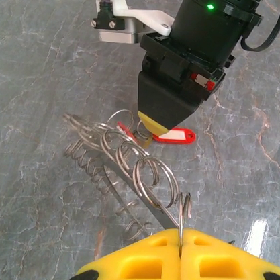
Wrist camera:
Prompt: How much reach is still needed along the approach axis to get level with the red plastic tag @ (174,136)? Give it in centimeters.
Response: 19.4 cm

Prompt: So if I just push forward from here, do I pass within 3 cm of the red plastic tag @ (174,136)?
Response: No

